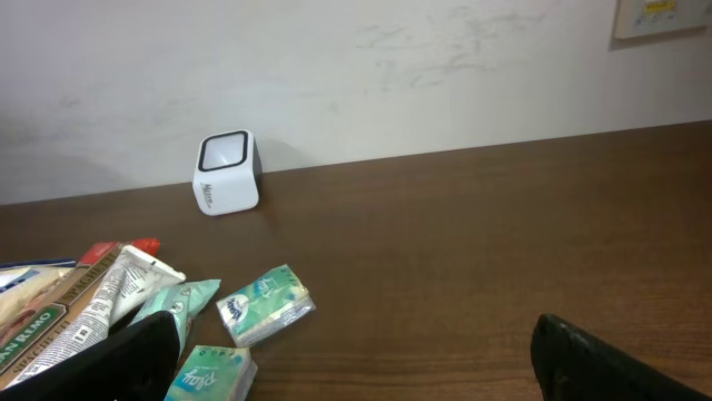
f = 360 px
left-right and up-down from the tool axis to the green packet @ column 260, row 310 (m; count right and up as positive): -0.08, -0.15
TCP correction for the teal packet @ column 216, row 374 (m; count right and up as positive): -0.10, -0.15
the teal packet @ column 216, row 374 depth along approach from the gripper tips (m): 0.11
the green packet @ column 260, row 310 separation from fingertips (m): 0.24
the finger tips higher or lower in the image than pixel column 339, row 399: higher
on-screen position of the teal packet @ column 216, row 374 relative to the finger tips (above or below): below
